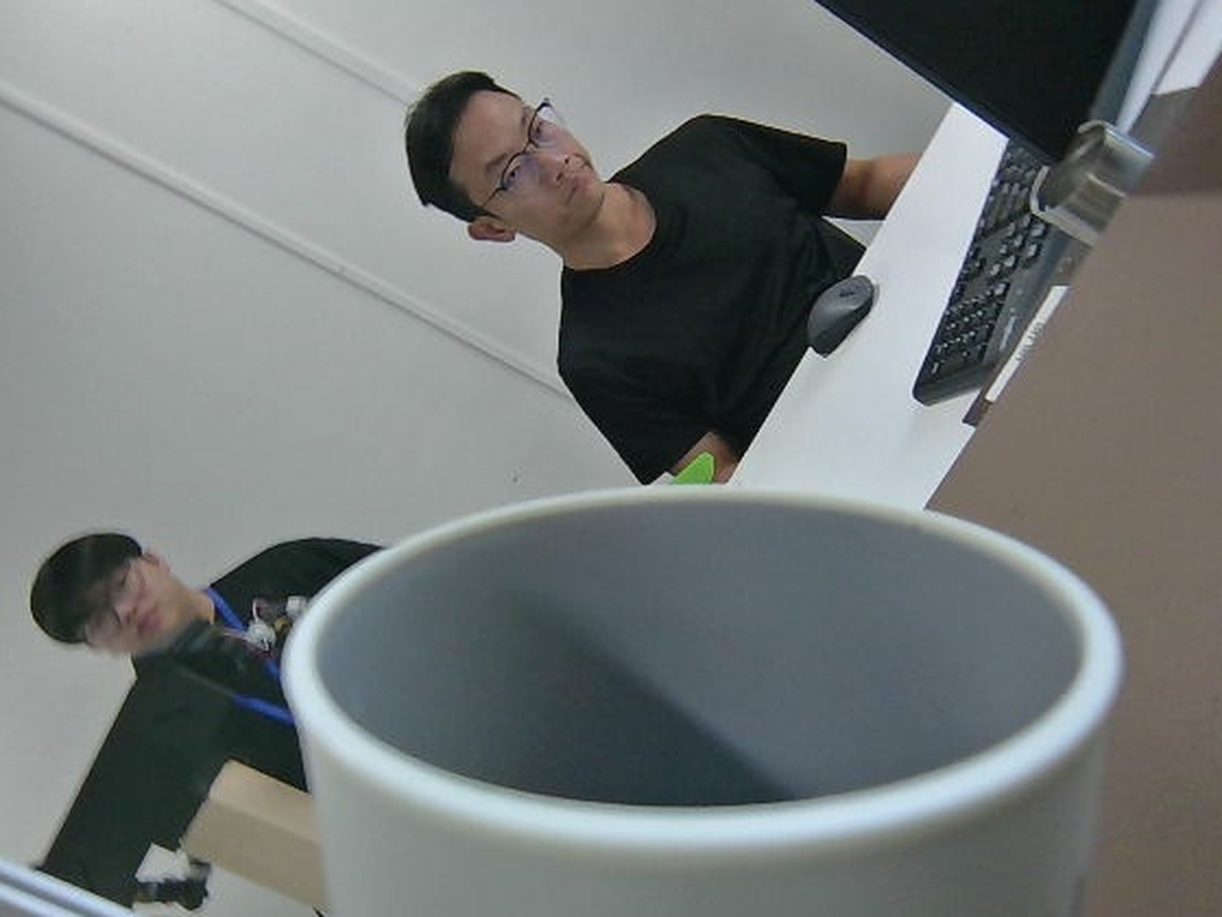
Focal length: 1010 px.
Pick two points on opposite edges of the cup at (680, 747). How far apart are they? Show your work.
Actual span ≈ 7.7 cm
Opposite edges: (304, 747), (1098, 747)
Apparent span = 1098 − 304 = 794 px
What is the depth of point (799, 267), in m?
1.403
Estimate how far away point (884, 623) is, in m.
0.140
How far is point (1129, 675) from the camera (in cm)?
36.9
